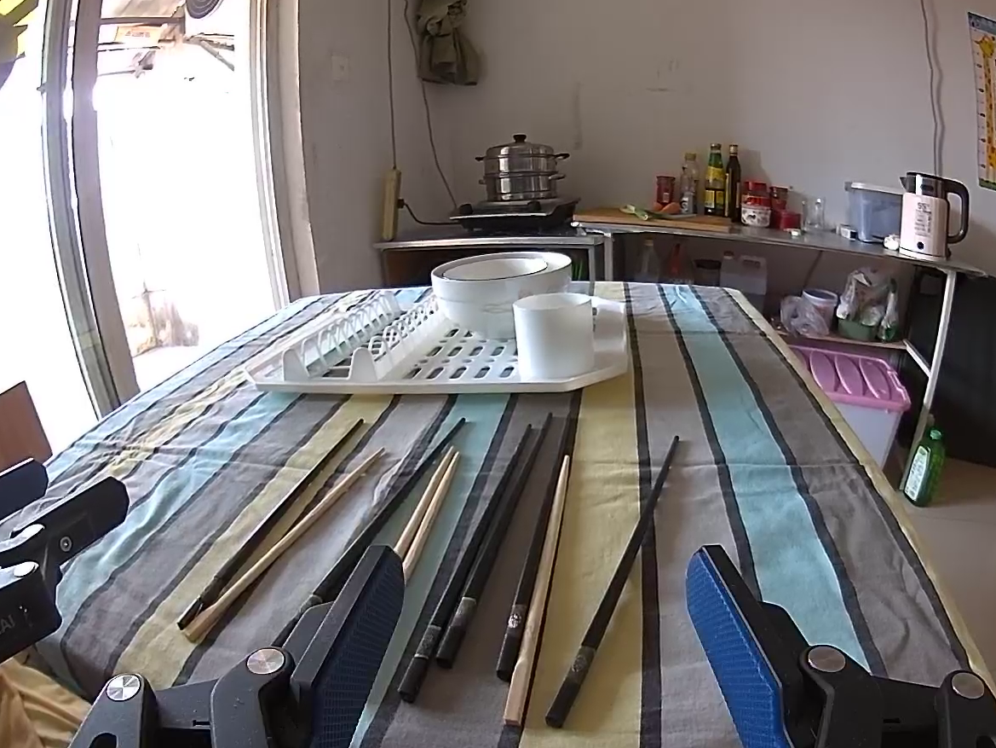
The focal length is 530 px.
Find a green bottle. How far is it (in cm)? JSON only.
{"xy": [925, 471], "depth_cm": 125.4}
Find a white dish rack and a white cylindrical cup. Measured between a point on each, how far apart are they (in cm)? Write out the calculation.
White dish rack: pixel (414, 352), depth ≈ 53.6 cm
White cylindrical cup: pixel (555, 348), depth ≈ 43.1 cm
Offset across the image ≈ 14.5 cm
Depth offset = 53.6 - 43.1 = 10.5 cm
Total distance = sqrt(offset across the image^2 + depth offset^2) = sqrt(14.5^2 + 10.5^2) = 17.9 cm
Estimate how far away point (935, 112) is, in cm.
117.7
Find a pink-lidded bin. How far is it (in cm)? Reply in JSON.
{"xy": [864, 386], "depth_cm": 132.5}
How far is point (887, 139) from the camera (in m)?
1.301
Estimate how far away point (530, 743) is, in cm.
16.9
